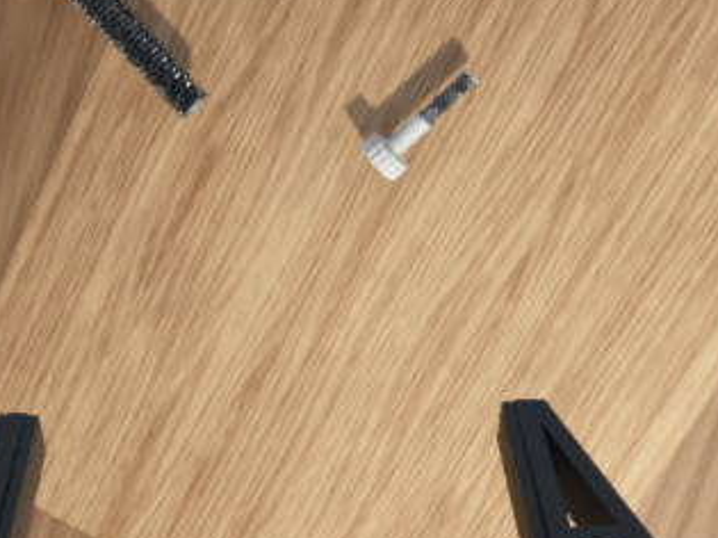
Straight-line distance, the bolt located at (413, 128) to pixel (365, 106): 2.5 centimeters.
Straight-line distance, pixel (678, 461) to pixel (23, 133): 30.3 centimeters.
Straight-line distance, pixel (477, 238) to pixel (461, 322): 3.6 centimeters.
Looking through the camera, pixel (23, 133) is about 46.7 centimeters away.
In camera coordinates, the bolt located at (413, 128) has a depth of 43.6 centimeters.
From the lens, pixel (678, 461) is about 47.3 centimeters away.
